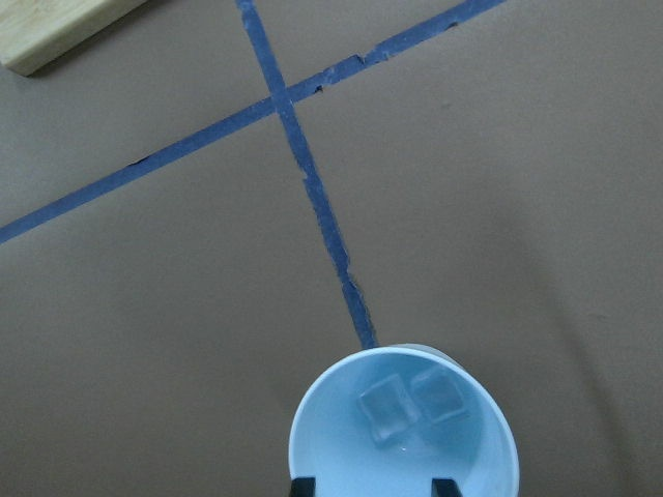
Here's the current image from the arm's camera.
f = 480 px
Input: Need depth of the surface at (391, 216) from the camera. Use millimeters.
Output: The depth is 249 millimeters.
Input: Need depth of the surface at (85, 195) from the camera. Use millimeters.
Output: The depth is 295 millimeters.
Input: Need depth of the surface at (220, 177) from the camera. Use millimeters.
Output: The depth is 274 millimeters.
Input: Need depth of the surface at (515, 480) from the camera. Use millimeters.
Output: The depth is 154 millimeters.
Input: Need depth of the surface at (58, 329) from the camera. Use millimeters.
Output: The depth is 296 millimeters.
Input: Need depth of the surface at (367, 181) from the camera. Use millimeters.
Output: The depth is 253 millimeters.
